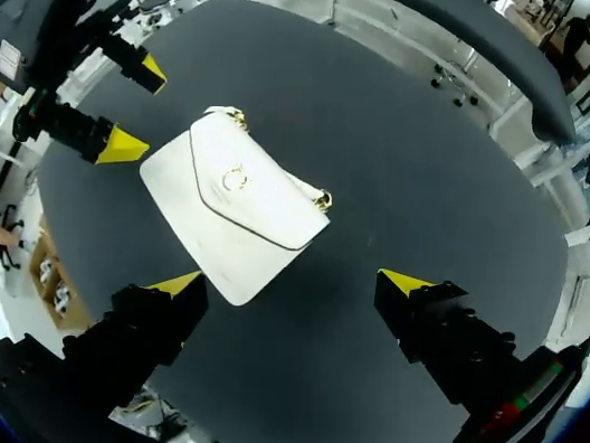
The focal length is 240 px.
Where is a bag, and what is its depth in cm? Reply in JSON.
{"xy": [237, 200], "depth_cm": 23.2}
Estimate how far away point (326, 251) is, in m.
0.274
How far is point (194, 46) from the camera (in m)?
0.408
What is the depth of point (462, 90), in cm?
130.0
